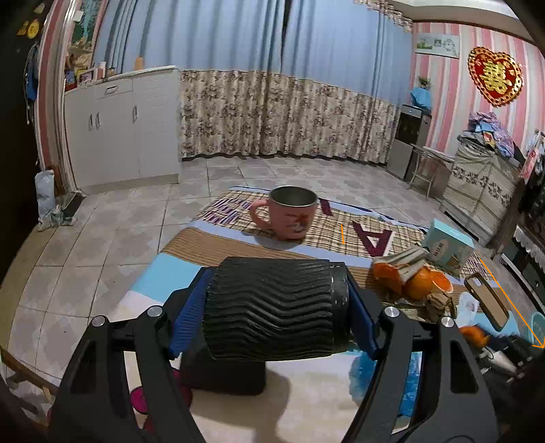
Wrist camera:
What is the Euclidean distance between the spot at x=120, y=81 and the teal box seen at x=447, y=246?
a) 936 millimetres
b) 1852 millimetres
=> b) 1852 millimetres
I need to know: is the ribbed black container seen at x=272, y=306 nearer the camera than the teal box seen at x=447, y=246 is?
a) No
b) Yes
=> b) Yes
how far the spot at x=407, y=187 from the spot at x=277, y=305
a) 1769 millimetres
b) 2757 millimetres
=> b) 2757 millimetres
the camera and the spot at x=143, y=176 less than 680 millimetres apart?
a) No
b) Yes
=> a) No
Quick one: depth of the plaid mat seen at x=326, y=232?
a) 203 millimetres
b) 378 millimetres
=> b) 378 millimetres
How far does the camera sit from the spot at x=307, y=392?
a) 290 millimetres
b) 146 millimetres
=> b) 146 millimetres
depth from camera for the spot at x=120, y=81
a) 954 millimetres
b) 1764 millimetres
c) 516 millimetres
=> a) 954 millimetres
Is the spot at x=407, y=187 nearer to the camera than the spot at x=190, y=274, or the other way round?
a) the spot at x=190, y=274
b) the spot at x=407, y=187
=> a) the spot at x=190, y=274
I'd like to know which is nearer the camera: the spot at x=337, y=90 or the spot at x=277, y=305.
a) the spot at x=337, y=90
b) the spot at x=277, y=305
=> b) the spot at x=277, y=305
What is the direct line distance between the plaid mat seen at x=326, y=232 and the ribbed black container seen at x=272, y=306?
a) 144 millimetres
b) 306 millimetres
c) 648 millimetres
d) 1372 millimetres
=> b) 306 millimetres
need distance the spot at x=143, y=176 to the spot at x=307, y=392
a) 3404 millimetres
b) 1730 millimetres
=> b) 1730 millimetres
